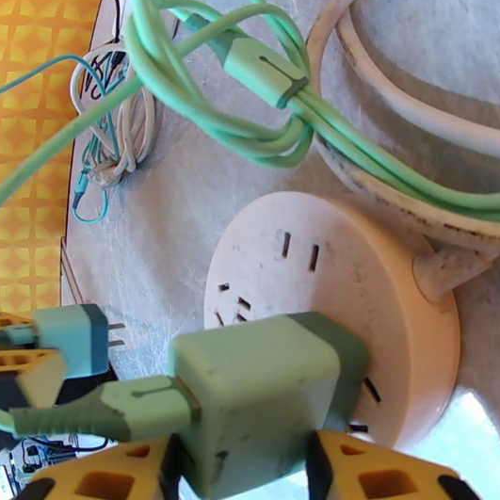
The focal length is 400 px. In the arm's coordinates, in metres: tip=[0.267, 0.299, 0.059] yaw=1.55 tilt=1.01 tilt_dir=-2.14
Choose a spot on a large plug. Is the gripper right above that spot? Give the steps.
Large plug: at (262, 389)
Where the gripper would land: (254, 433)
Error right in the picture ≈ 0.012 m
Error up in the picture ≈ 0.018 m
Picture right, in the arm's axes = (cos(yaw), sin(yaw)) = (cos(1.55), sin(1.55)) = (0.021, 1.000)
Picture up, in the arm's axes = (-sin(yaw), cos(yaw)) = (-1.000, 0.021)
Move = error right × picture right + error up × picture up = 0.012 × (0.021, 1.000) + 0.018 × (-1.000, 0.021) = (-0.018, 0.012) m
Target = tip + move = (0.267, 0.299) + (-0.018, 0.012) = (0.249, 0.311) m
Length of the move = √((-0.018)² + 0.012²) = 0.022 m
Lined up (within 0.02 m)? 0.022 ≥ 0.02, so no
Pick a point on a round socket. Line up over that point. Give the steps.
Round socket: at (279, 277)
Where the gripper would land: (254, 433)
Error right in the picture ≈ -0.024 m, after correcting for the viewing angle (in raw pixels, the point is right of the landing spot)
Error up in the picture ≈ 0.036 m
Picture right, in the arm's axes = (cos(yaw), sin(yaw)) = (cos(1.55), sin(1.55)) = (0.021, 1.000)
Picture up, in the arm's axes = (-sin(yaw), cos(yaw)) = (-1.000, 0.021)
Move = error right × picture right + error up × picture up = -0.024 × (0.021, 1.000) + 0.036 × (-1.000, 0.021) = (-0.037, -0.023) m
Target = tip + move = (0.267, 0.299) + (-0.037, -0.023) = (0.230, 0.276) m
Length of the move = √((-0.037)² + (-0.023)²) = 0.044 m
Lined up before the move (within 0.02 m)? 0.044 ≥ 0.02, so no
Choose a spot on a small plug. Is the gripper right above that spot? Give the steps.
Small plug: at (73, 339)
Where the gripper would land: (254, 433)
Error right in the picture ≈ -0.167 m
Error up in the picture ≈ -0.014 m, after correcting for the viewing angle (in raw pixels, the point is above the landing spot)
Picture right, in the arm's axes = (cos(yaw), sin(yaw)) = (cos(1.55), sin(1.55)) = (0.021, 1.000)
Picture up, in the arm's axes = (-sin(yaw), cos(yaw)) = (-1.000, 0.021)
Move = error right × picture right + error up × picture up = -0.167 × (0.021, 1.000) + (-0.014) × (-1.000, 0.021) = (0.010, -0.167) m
Target = tip + move = (0.267, 0.299) + (0.010, -0.167) = (0.277, 0.132) m
Length of the move = √(0.010² + (-0.167)²) = 0.167 m
Lined up (within 0.02 m)? 0.167 ≥ 0.02, so no
